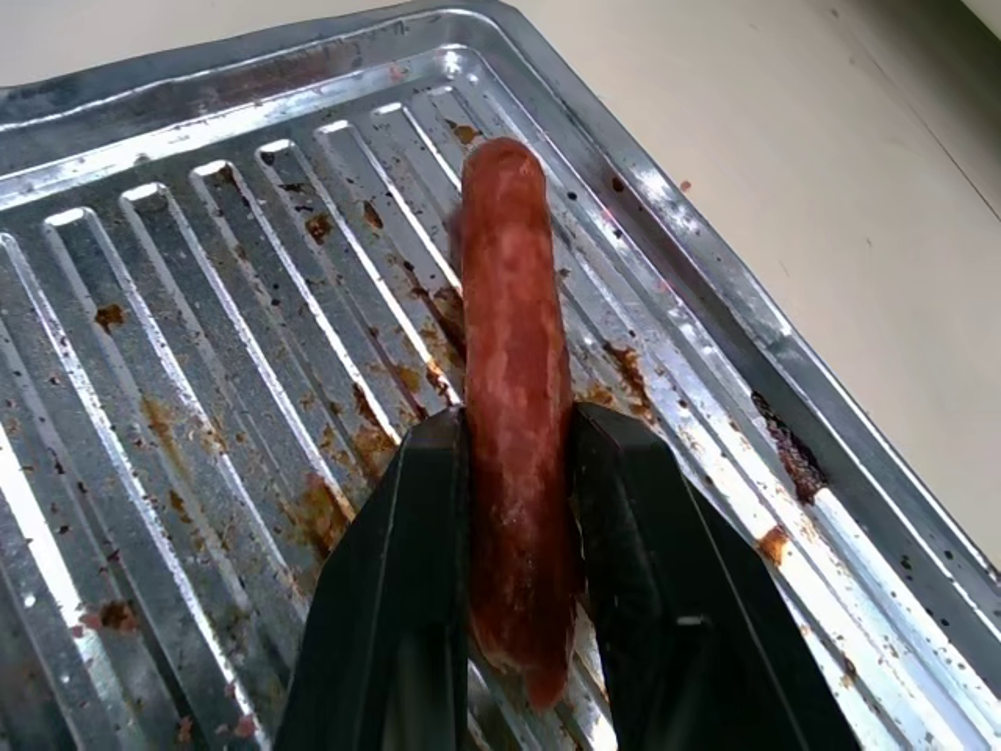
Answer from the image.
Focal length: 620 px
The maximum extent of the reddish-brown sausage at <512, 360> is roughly 0.093 m.
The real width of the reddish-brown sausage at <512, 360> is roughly 0.016 m.
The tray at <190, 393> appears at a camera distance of 0.109 m.
